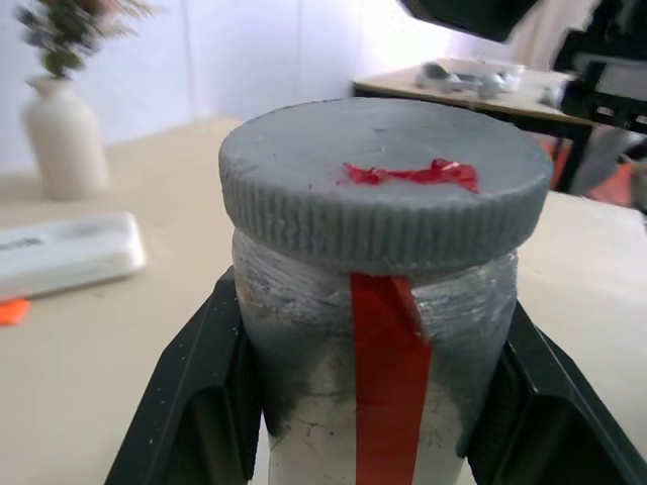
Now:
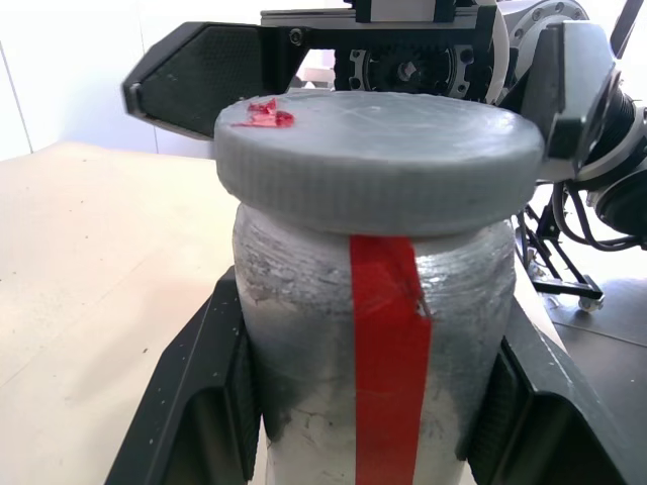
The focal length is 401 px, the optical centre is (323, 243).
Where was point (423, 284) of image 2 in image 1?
moved
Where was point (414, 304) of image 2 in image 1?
moved
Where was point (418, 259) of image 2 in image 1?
moved
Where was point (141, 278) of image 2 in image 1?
hidden
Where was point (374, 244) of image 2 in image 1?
moved
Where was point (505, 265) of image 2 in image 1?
on the gripper
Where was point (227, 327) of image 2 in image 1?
on the gripper
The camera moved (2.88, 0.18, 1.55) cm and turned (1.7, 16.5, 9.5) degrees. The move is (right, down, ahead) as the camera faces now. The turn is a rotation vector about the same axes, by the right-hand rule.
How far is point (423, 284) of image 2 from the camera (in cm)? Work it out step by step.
Same point in image 1: it moved, so can't triangulate
Depth by eye: about 5.5 cm
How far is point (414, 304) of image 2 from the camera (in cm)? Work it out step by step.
Same point in image 1: it moved, so can't triangulate
Depth by eye: about 5.5 cm
